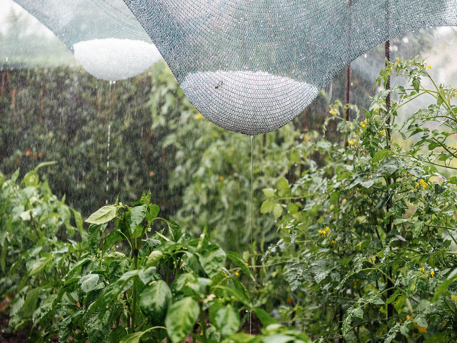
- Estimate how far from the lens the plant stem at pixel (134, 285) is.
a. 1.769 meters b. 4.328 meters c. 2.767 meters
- a
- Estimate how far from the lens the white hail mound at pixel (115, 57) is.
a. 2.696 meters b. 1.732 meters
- a
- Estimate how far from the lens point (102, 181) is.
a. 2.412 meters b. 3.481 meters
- b
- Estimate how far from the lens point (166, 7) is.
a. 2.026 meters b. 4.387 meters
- a
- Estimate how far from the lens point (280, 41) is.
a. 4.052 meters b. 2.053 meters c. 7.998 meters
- b
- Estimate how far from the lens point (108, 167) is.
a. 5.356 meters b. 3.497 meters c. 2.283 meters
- b
